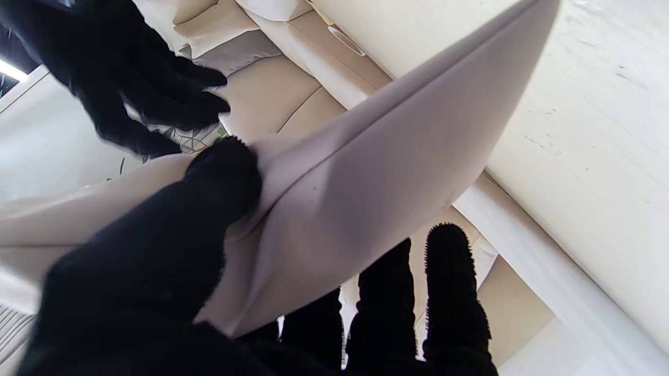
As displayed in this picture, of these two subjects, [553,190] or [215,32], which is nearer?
[553,190]

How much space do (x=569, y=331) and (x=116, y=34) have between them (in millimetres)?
556

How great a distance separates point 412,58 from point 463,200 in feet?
0.741

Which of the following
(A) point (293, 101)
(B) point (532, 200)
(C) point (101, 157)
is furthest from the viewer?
(C) point (101, 157)

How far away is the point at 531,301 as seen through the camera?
372mm

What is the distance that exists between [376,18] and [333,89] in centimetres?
14.4

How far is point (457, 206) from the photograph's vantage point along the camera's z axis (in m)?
0.425

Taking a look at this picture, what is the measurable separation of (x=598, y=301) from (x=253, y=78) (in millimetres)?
681

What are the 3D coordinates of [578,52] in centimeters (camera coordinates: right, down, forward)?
(18.2, -9.9, 19.8)

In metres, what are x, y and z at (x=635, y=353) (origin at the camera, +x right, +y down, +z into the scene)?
(0.381, 0.193, 0.335)

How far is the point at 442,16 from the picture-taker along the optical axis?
0.307m

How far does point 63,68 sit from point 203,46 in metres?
0.599

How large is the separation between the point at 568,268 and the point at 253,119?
0.563 m

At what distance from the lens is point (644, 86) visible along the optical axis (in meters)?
0.173

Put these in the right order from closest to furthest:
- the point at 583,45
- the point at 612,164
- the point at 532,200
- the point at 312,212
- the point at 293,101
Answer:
the point at 312,212
the point at 583,45
the point at 612,164
the point at 532,200
the point at 293,101

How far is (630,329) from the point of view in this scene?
34.3 centimetres

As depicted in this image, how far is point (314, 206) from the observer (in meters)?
0.089

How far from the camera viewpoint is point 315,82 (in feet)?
1.872

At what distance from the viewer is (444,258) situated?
125 mm

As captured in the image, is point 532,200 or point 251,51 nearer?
point 532,200

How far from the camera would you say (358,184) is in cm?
9.0

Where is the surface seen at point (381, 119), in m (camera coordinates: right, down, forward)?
(0.018, -0.022, 0.084)

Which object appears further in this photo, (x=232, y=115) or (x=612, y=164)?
(x=232, y=115)
